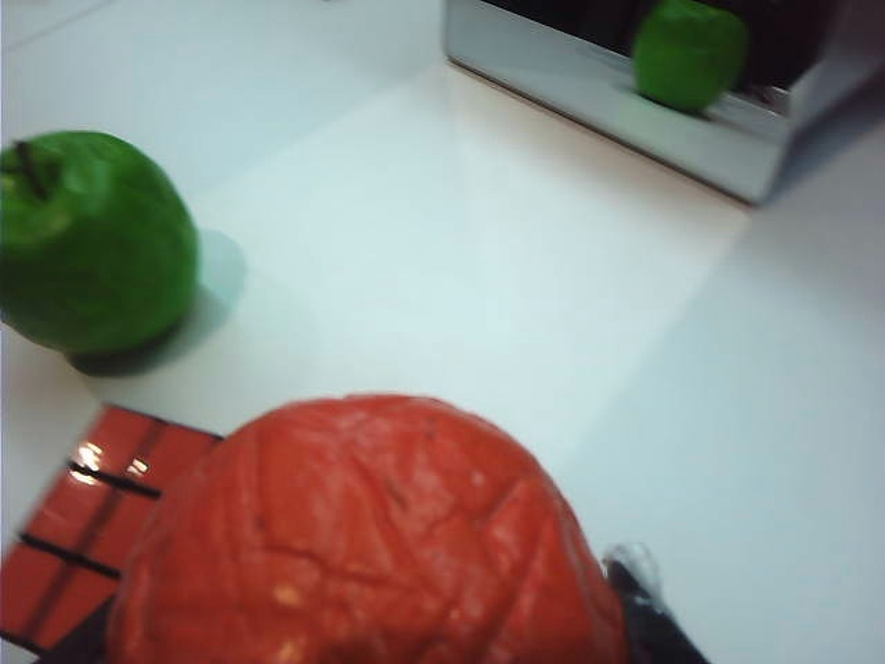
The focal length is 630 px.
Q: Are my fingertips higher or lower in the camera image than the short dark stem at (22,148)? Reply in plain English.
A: In the camera image, the fingertips appear lower than the short dark stem at (22,148).
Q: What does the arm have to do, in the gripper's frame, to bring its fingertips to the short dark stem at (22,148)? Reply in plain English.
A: About 5.5 inches to the left, 0.9 inches up and 5.9 inches forward.
